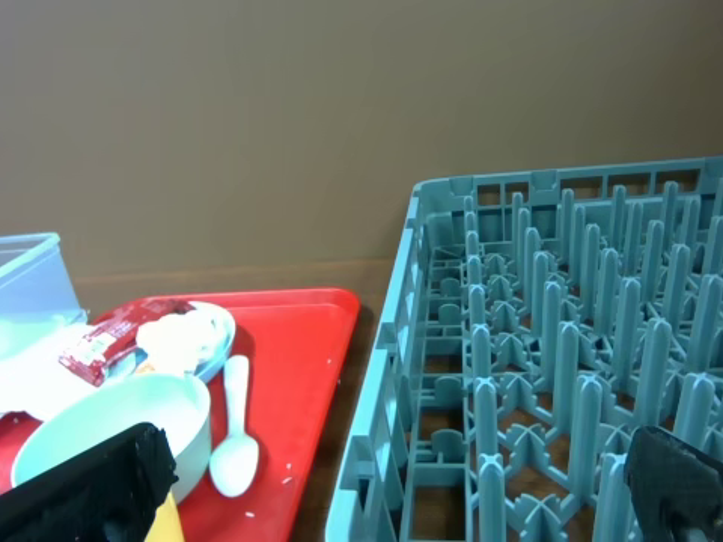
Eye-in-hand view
Is distance camera to point (x=552, y=106) smaller than 40 cm?
A: No
B: Yes
=> A: No
Assess if point (x=225, y=453) is at a larger distance from the camera than point (x=67, y=166).
A: No
B: Yes
=> A: No
Which sits closer to the camera, point (x=330, y=325) or point (x=430, y=383), in this frame?
A: point (x=330, y=325)
B: point (x=430, y=383)
=> B: point (x=430, y=383)
Give the 3D distance separating point (x=67, y=166) and point (x=618, y=395).
A: 69.2 cm
B: 124.0 cm
=> A: 69.2 cm
Tell me how far into the scene point (x=618, y=395) sits, measured from the camera.
A: 8.3 cm
B: 17.1 cm
C: 35.0 cm
=> C: 35.0 cm
Let me check the distance from point (x=430, y=383) to point (x=244, y=417).
A: 29.8 cm
B: 7.4 cm
C: 59.7 cm
D: 14.8 cm
=> D: 14.8 cm
Camera-to-point (x=244, y=417) range?
A: 39.2 cm
B: 80.4 cm
C: 19.1 cm
=> A: 39.2 cm
